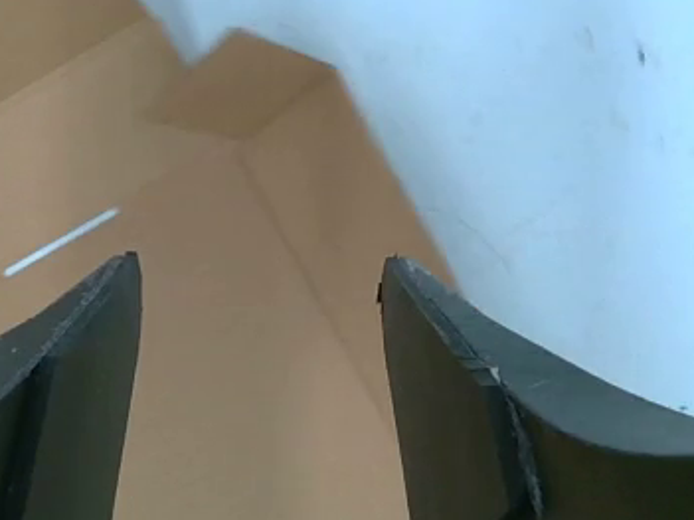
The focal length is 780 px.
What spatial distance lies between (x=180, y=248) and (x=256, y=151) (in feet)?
0.175

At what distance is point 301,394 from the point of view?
0.329 meters

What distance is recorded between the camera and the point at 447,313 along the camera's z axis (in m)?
0.113

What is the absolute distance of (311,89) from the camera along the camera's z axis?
1.063 feet

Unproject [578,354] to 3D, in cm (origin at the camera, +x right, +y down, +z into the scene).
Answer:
(9.2, 3.7, 32.8)

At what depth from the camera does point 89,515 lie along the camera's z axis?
0.108m

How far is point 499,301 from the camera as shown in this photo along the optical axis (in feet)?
1.081

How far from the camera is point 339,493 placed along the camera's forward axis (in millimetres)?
326

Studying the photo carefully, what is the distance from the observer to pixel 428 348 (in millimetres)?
109

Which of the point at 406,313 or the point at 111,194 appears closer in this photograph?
the point at 406,313

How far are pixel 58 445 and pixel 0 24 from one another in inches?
10.00

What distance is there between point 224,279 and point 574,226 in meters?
0.148

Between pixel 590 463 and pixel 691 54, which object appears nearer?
pixel 590 463

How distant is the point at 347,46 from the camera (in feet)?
1.099

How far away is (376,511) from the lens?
32.5cm

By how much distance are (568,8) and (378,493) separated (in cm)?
21.8

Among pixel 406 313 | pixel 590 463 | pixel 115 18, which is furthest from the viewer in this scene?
pixel 115 18

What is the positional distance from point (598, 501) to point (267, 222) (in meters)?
0.282

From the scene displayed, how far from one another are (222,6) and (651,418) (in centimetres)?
30.2

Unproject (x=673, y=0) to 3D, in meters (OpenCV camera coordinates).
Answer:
(0.138, -0.110, 0.332)

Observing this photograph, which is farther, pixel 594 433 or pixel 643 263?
pixel 643 263

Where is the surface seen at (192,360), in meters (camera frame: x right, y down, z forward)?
(-0.066, 0.043, 0.331)

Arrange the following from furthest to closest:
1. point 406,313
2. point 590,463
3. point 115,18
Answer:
point 115,18 → point 406,313 → point 590,463
